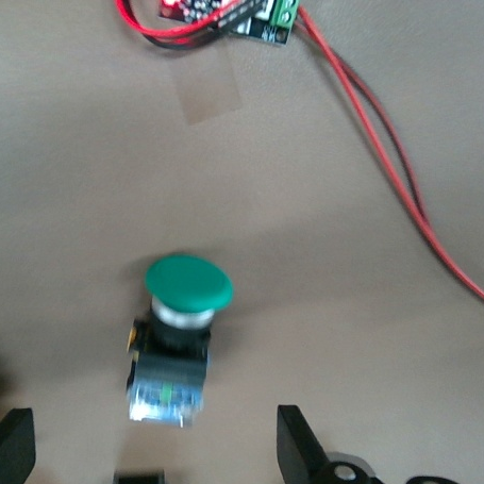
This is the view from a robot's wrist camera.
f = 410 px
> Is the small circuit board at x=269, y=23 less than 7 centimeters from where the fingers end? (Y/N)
N
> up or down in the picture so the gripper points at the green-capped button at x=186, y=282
up
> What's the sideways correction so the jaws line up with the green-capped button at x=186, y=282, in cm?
1.1 right
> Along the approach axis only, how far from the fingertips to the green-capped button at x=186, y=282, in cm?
2.1
